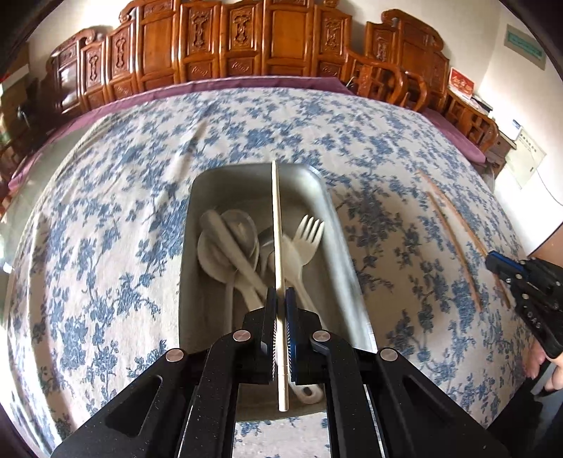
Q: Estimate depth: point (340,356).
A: Point (340,356) sits about 6.2 centimeters away.
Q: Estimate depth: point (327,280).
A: Point (327,280) sits about 19.6 centimeters away.
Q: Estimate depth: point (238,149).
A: Point (238,149) sits about 30.1 centimeters away.
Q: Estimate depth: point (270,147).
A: Point (270,147) sits about 30.8 centimeters away.
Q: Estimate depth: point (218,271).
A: Point (218,271) sits about 18.0 centimeters away.
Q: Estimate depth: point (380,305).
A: Point (380,305) sits about 18.8 centimeters away.
